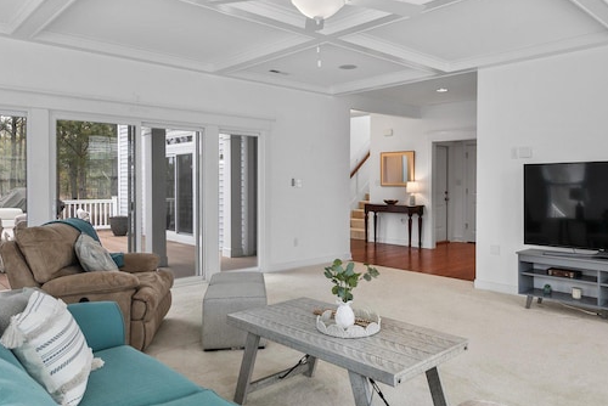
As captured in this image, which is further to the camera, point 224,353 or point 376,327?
point 224,353

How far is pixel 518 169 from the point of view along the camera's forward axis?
5041mm

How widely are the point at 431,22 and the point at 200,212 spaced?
3.54 meters

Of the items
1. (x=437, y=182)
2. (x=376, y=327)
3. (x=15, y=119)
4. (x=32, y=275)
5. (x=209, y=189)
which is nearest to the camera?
(x=376, y=327)

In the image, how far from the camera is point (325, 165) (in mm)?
7156

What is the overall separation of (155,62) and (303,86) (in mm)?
2165

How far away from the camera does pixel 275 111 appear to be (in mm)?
6472

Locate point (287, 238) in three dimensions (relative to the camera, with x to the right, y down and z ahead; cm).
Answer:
(-23, 51, 676)

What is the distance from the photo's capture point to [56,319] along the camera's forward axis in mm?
1840

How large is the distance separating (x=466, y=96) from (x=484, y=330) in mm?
4664

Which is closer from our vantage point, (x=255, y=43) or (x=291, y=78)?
(x=255, y=43)

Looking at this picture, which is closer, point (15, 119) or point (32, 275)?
point (32, 275)

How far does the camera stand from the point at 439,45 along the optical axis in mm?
4712

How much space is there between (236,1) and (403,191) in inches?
266

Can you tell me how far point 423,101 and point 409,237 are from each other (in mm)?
2544

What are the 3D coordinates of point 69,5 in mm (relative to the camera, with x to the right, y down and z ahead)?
(-1797, -1523, 3642)

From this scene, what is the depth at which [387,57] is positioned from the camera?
493 centimetres

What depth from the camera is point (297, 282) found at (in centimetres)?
585

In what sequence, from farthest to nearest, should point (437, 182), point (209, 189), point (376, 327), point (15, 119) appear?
point (437, 182) > point (209, 189) > point (15, 119) > point (376, 327)

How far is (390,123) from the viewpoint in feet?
30.3

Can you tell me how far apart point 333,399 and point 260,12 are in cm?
292

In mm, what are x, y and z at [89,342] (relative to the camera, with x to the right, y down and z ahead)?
(-1001, 649, 2271)

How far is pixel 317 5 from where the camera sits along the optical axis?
113 inches
